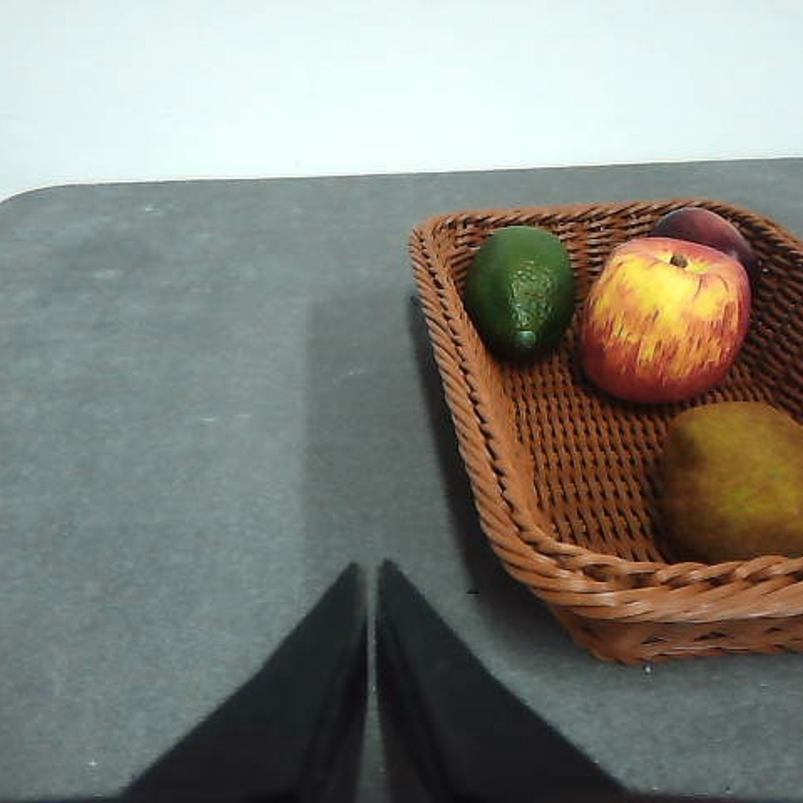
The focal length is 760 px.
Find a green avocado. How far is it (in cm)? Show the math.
Location: (522, 286)
Edges: (494, 232), (550, 346)
Apparent size = √((550 − 494)² + (346 − 232)²) = 127 px
Actual size ≈ 6.6 cm
Depth = focal length × actual size / apparent size = 760 × 6.6 / 127 = 39.5 cm
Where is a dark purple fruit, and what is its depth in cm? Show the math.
Location: (703, 230)
Edges: (662, 216), (749, 246)
Apparent size = √((749 − 662)² + (246 − 216)²) = 92 px
Actual size ≈ 4.3 cm
Depth = focal length × actual size / apparent size = 760 × 4.3 / 92 = 35.5 cm
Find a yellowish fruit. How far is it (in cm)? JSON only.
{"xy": [750, 480], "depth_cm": 24.3}
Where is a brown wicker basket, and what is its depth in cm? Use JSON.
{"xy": [496, 440], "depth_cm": 24.6}
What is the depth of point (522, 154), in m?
0.688
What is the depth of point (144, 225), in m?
0.601
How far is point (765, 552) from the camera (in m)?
0.240
